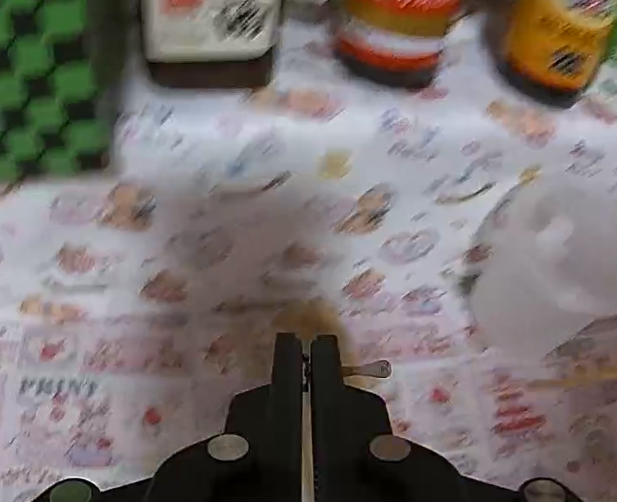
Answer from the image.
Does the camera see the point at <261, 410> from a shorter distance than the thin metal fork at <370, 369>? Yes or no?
Yes.
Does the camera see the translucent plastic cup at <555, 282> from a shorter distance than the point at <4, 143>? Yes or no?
No.
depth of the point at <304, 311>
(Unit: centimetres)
33.2 cm.
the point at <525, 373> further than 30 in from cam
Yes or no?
No.
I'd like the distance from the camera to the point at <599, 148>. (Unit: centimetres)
27.6 cm.
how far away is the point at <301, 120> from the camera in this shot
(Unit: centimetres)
23.0 cm.
